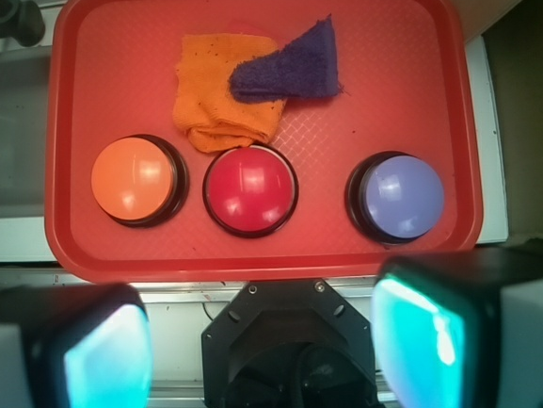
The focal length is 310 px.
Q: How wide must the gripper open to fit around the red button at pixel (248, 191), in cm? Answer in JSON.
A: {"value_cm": 8.6}
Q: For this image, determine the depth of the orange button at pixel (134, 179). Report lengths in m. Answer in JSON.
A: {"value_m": 0.278}
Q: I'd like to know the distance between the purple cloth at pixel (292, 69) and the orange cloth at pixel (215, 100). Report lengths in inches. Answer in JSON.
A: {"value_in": 3.0}
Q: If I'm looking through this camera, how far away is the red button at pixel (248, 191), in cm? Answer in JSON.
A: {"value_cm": 28.0}
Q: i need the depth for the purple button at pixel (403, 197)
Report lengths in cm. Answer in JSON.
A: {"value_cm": 27.9}
